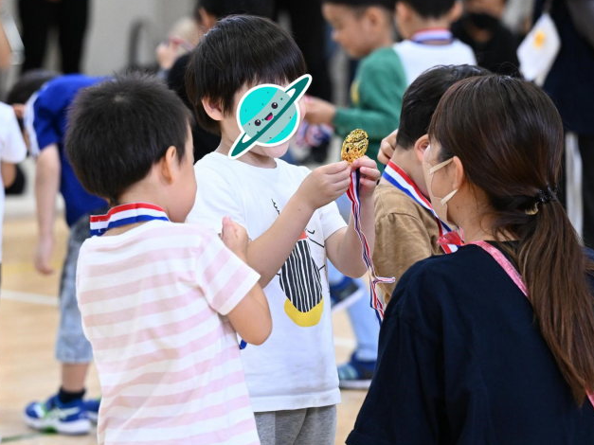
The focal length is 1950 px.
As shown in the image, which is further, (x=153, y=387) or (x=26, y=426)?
(x=26, y=426)

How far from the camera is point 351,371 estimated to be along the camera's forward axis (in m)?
7.32

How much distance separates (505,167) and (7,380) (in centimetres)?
481

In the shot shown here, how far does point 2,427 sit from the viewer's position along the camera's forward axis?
20.8 feet

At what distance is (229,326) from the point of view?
3.04 metres

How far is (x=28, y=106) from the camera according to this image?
639 cm

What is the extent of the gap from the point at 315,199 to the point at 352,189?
0.17 metres

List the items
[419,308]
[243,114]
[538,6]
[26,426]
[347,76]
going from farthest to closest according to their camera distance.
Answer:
[347,76] → [538,6] → [26,426] → [243,114] → [419,308]

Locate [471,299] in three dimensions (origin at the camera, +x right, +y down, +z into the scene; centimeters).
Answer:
(23, 10, 262)

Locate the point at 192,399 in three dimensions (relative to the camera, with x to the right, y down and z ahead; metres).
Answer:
(-0.16, 0.26, 2.90)

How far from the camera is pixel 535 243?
2.69 meters

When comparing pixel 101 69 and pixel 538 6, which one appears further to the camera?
pixel 101 69

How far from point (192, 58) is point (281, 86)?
198 millimetres

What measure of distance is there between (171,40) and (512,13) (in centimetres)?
1600

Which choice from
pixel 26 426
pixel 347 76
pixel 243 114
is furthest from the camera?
pixel 347 76

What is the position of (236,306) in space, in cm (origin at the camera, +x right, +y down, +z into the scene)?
(-9, 13, 290)

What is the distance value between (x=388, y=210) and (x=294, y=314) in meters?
0.47

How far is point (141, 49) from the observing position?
21.1 meters

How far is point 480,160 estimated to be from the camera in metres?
2.76

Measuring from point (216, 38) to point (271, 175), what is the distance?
27 centimetres

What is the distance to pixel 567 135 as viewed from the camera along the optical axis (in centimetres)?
771

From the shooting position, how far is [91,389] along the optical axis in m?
7.14
